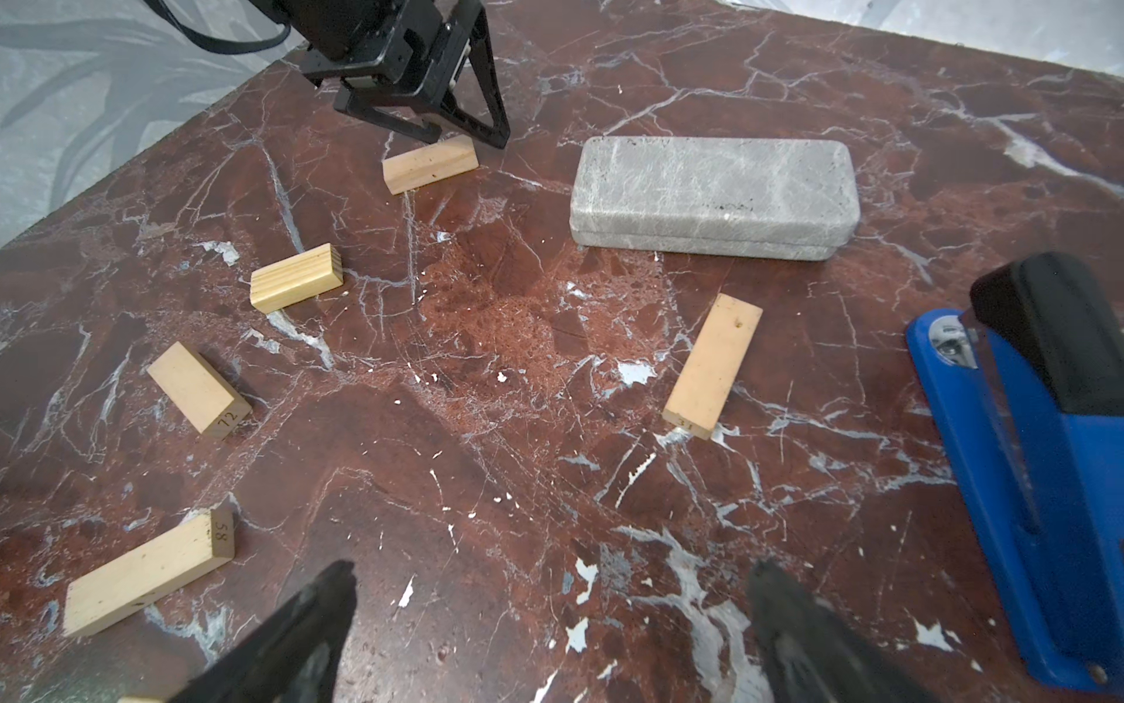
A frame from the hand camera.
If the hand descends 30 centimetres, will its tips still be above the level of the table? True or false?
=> False
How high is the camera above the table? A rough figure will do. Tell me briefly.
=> It's 21 centimetres up.
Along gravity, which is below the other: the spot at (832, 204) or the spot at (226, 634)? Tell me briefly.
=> The spot at (226, 634) is lower.
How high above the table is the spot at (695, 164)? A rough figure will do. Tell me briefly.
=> Its height is 3 centimetres.
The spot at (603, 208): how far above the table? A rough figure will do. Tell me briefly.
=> It's 3 centimetres up.
